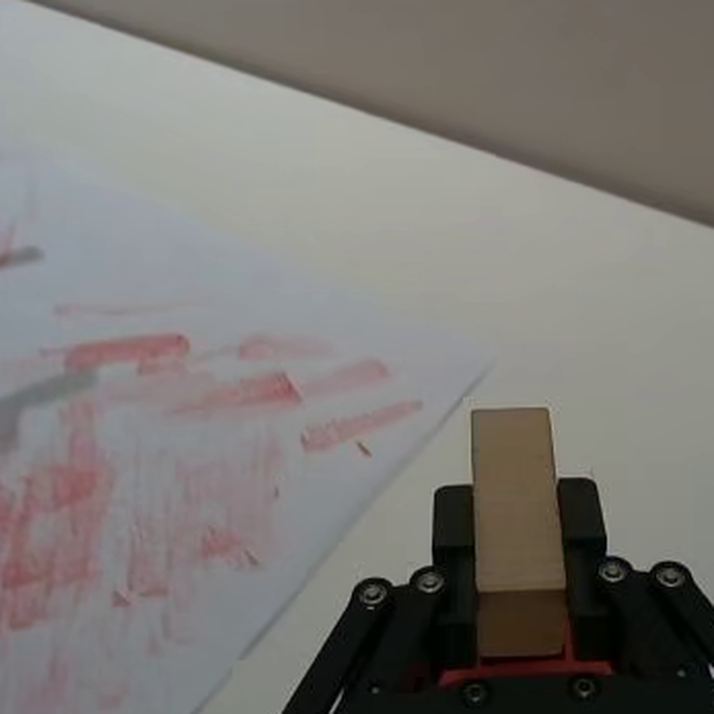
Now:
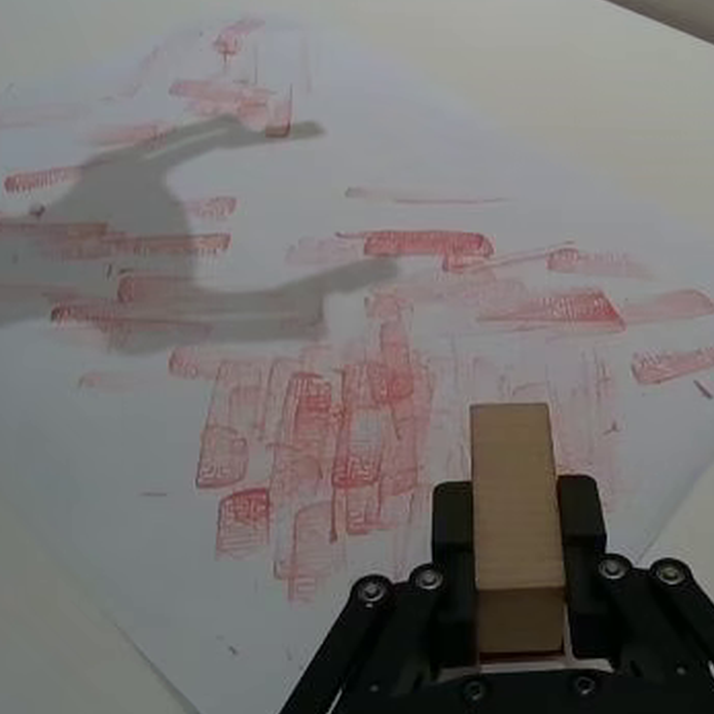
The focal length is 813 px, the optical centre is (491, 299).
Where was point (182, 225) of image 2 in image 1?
out of view
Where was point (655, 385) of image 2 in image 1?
[321, 451]
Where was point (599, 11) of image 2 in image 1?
[323, 112]
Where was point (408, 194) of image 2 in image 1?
[114, 305]
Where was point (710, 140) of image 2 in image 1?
[408, 221]
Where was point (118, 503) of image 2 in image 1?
out of view
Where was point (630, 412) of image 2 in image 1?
[294, 478]
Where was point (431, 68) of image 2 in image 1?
[153, 184]
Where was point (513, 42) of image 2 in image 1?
[236, 150]
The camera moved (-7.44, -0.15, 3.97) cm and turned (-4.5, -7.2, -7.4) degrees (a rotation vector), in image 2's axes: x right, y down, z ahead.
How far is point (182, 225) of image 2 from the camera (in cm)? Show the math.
In image 1: out of view, so can't triangulate
Depth: about 26.9 cm
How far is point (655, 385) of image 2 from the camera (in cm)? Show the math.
In image 1: (321, 451)
Lens distortion: small
With the camera's turn undone = (321, 451) rotated by (4.5, 7.2, 7.4) degrees = (413, 368)
Disparity in x = 413 - 655 = -242 px
Pixels from centre = 413 - 491 = -78 px
Depth = (focal length * move right - pixels from centre * move ahead) / disparity = (813 * (-7.44) - (-78) * 3.97) / (-242) = (-6048.72 - (-309.66)) / (-242) = -5739.06 / (-242) = 23.7 cm
